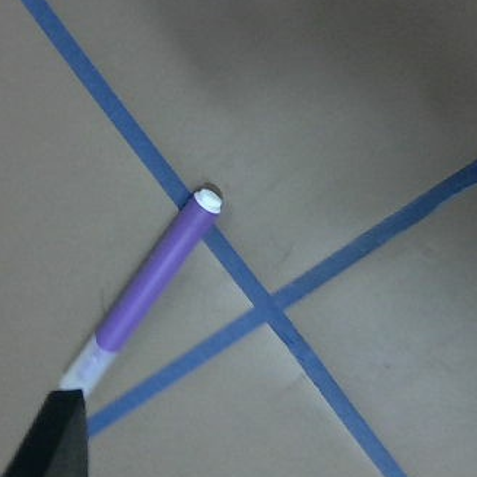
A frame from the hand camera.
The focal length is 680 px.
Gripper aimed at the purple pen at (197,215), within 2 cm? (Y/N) N
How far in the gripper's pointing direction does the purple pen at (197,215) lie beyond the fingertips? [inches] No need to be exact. About 7 in.
